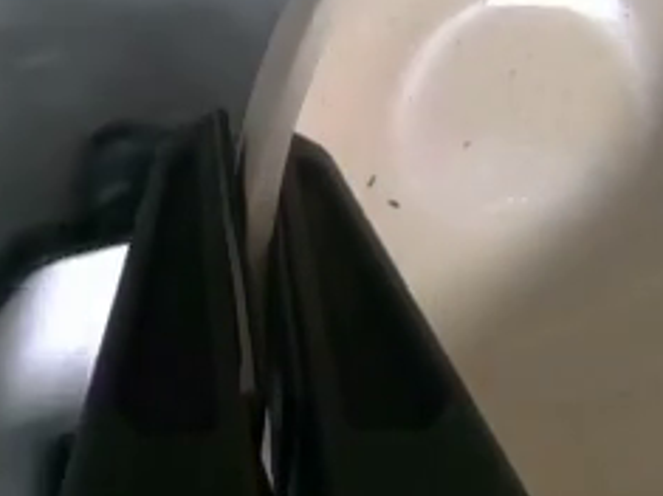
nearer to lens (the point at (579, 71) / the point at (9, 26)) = The point at (579, 71).
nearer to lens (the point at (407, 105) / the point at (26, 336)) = The point at (407, 105).
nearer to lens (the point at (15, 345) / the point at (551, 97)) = The point at (551, 97).
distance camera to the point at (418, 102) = 6.2 inches.
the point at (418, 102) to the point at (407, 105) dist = 0.1 inches.
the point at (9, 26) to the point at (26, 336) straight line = 10.3 inches.
